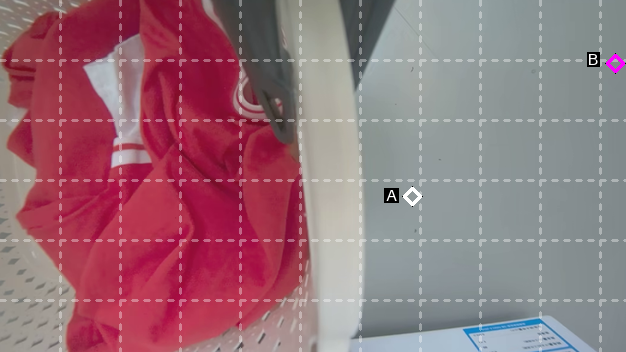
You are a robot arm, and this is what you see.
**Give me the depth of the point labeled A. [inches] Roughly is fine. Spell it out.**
Nine inches

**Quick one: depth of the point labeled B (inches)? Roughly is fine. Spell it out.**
Nine inches

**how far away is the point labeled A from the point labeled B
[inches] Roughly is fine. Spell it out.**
Eight inches

